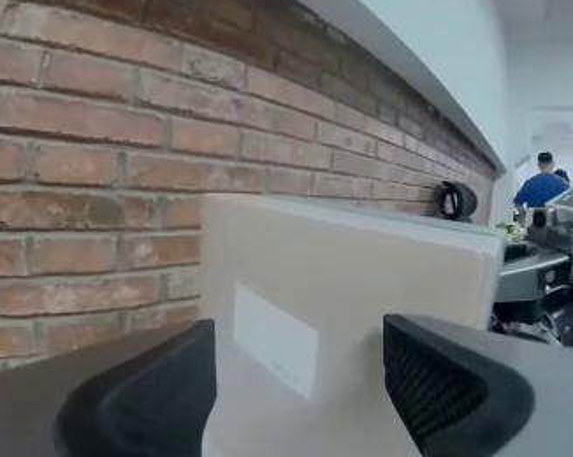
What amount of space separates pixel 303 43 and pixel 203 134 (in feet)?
0.984

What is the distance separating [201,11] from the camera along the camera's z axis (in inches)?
12.94

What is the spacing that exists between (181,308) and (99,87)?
350mm

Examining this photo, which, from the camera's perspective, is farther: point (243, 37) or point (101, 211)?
point (243, 37)

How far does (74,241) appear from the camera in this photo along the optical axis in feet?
0.991

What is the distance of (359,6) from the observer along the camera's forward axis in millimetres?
371

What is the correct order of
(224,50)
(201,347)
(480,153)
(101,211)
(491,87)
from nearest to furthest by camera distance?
(201,347) → (101,211) → (224,50) → (491,87) → (480,153)

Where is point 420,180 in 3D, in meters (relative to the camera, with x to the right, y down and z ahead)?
(0.521, -0.179, 0.941)

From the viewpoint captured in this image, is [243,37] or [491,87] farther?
[491,87]

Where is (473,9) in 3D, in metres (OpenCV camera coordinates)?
(0.957, -1.091, 0.888)

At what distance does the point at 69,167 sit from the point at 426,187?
1.102 meters

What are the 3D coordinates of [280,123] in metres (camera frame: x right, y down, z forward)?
(-0.013, -0.198, 0.476)

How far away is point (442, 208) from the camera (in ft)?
3.441

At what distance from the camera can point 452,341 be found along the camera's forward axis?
0.210 ft

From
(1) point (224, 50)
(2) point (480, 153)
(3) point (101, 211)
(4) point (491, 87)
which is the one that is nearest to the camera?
(3) point (101, 211)

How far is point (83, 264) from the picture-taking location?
31.4cm

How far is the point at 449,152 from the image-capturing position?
1.140 metres

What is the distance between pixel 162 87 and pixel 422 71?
64.8 cm

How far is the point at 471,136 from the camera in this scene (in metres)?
1.157

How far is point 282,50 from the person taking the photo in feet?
1.446

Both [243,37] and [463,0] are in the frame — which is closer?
[243,37]

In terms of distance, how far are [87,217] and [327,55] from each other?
561 mm

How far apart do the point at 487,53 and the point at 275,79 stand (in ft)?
5.235
